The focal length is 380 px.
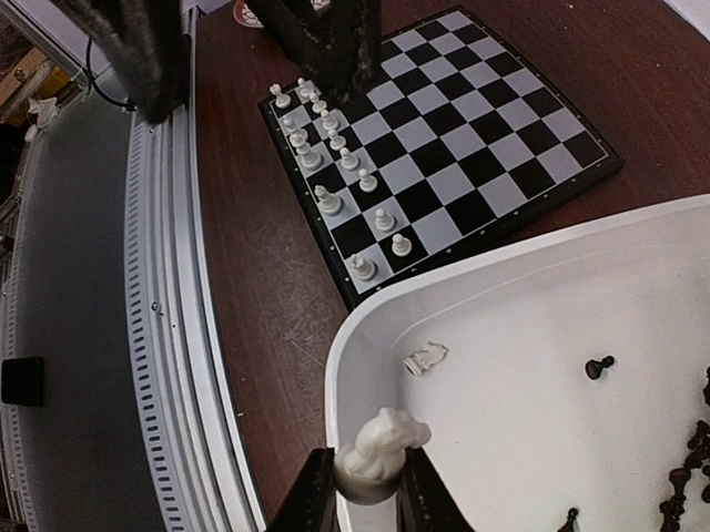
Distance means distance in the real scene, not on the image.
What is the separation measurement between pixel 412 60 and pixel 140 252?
382 mm

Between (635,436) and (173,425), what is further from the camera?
(173,425)

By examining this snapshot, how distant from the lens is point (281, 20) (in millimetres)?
86

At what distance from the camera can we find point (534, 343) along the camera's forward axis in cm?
26.5

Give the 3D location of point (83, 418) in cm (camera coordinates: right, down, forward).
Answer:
(-34.6, 19.4, 35.5)

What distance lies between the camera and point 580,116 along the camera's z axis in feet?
0.97

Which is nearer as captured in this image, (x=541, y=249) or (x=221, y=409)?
(x=541, y=249)

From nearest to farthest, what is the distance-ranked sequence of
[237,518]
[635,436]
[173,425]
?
[635,436], [237,518], [173,425]

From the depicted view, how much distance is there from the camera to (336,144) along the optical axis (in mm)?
349

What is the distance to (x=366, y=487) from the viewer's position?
0.08 metres

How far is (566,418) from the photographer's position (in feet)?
0.79

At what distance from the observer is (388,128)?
0.34m

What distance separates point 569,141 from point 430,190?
13.9cm

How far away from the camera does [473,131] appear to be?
31.9 centimetres

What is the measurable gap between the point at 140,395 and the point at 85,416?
11.5cm

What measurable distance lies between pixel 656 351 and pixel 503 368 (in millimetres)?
133

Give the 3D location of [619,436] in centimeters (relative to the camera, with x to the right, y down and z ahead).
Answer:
(20.0, 13.3, 22.2)
